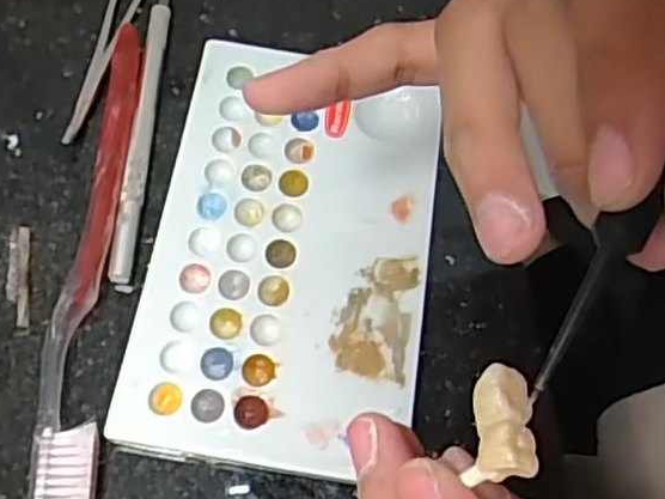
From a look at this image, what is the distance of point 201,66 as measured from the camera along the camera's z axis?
0.30m

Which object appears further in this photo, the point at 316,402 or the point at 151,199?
the point at 151,199

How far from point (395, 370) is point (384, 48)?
116 mm

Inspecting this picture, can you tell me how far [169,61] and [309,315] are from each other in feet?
0.40

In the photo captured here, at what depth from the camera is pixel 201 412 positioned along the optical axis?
0.827 ft

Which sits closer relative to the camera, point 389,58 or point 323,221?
point 389,58

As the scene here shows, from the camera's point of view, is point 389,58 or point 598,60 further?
point 389,58

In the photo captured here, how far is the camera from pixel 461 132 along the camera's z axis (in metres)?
0.14

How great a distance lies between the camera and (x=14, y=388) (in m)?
0.26

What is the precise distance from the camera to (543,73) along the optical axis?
0.450 ft

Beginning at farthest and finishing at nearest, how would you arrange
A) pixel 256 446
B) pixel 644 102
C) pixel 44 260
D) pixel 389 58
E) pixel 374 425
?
pixel 44 260 → pixel 256 446 → pixel 389 58 → pixel 374 425 → pixel 644 102

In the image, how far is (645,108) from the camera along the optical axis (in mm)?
122

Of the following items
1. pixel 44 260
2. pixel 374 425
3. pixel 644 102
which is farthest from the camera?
pixel 44 260

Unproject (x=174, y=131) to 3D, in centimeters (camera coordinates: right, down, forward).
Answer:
(-6.0, -4.5, 30.3)

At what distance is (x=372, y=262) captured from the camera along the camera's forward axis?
274mm

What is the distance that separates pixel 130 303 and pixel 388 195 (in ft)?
0.32

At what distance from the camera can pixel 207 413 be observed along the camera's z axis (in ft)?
0.83

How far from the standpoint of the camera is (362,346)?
26.2 centimetres

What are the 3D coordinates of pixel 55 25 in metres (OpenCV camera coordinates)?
(-0.110, -0.089, 0.317)

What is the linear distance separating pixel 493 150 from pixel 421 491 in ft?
0.20

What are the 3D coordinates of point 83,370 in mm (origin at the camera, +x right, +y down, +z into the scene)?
(-82, 40, 264)

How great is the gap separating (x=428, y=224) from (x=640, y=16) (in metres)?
0.16

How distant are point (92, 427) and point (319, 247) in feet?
0.31
